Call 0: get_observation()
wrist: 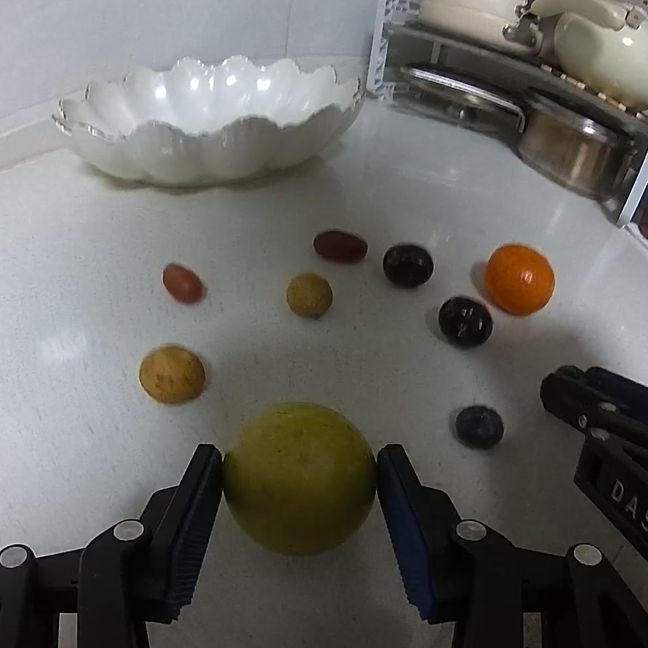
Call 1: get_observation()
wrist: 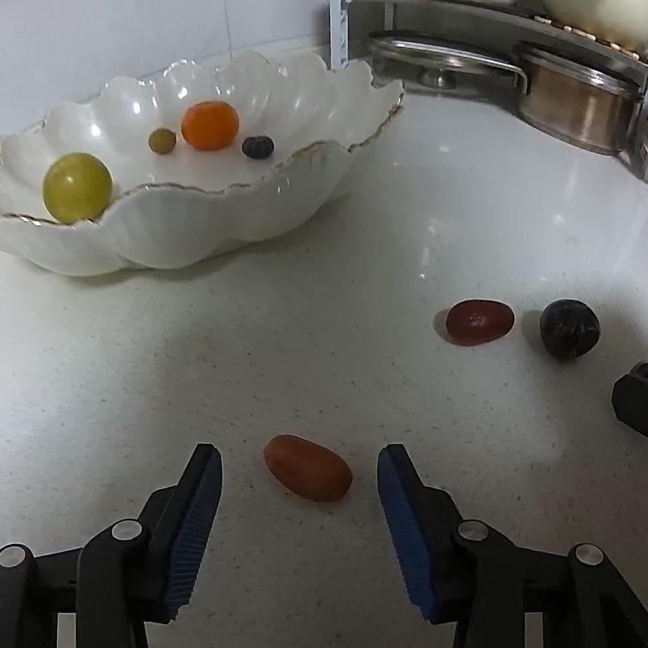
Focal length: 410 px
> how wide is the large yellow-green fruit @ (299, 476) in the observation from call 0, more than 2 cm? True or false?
true
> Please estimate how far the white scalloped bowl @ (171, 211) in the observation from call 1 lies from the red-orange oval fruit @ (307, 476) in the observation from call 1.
Straight line: 10.0 cm.
